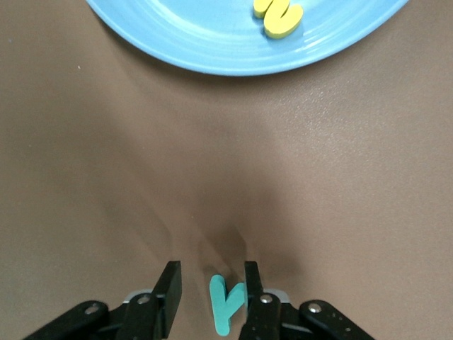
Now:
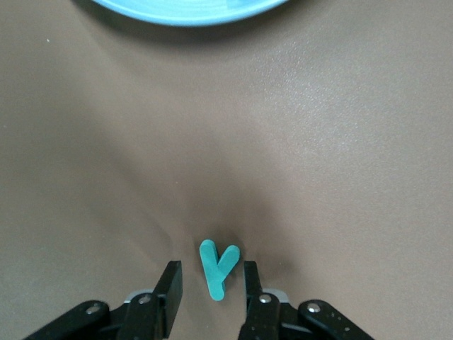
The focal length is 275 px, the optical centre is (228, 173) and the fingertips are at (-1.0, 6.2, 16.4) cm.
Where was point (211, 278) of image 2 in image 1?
[218, 313]
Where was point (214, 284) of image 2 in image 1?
[221, 320]
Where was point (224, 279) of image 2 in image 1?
[230, 316]
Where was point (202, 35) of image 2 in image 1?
[231, 83]
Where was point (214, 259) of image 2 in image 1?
[223, 296]
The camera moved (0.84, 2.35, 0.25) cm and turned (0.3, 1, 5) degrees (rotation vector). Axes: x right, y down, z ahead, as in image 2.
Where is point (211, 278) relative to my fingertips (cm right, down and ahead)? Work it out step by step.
Match in image 1: (218, 313)
Lens distortion: small
With the camera's turn undone = (218, 313) rotated by (-0.3, -1, -5) degrees = (226, 315)
Shift in y = 315 - 278 = 37 px
Pixels from centre = 315 - 173 = 142 px
Depth = (focal length * move down - pixels from centre * move ahead) / shift = (275 * 2.35 - 142 * 0.25) / 37 = (646.25 - 35.5) / 37 = 610.75 / 37 = 16.5 cm
Right of the camera = (x - centre x) * depth / focal length = (211 - 228) * 16.5 / 275 = -1.0 cm
Down from the camera = (y - centre y) * depth / focal length = (278 - 173) * 16.5 / 275 = 6.3 cm
Offset = (right, down, depth) - fingertips = (-1.0, 6.3, 16.5) - (-1.0, 6.2, 16.4) = (0.0, 0.1, 0.1) cm
Between the fingers? yes
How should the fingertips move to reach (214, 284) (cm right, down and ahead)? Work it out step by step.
Match in image 1: (221, 320)
Lens distortion: small
With the camera's turn undone = (221, 320) rotated by (-0.3, -1, -5) degrees = (229, 322)
Shift in y = 322 - 284 = 38 px
Pixels from centre = 322 - 173 = 149 px
Depth = (focal length * move down - pixels from centre * move ahead) / shift = (275 * 2.35 - 149 * 0.25) / 38 = (646.25 - 37.25) / 38 = 609 / 38 = 16.0 cm
Right of the camera = (x - centre x) * depth / focal length = (214 - 228) * 16.0 / 275 = -0.8 cm
Down from the camera = (y - centre y) * depth / focal length = (284 - 173) * 16.0 / 275 = 6.5 cm
Offset = (right, down, depth) - fingertips = (-0.8, 6.5, 16.0) - (-1.0, 6.2, 16.4) = (0.2, 0.3, -0.4) cm
Between the fingers? yes
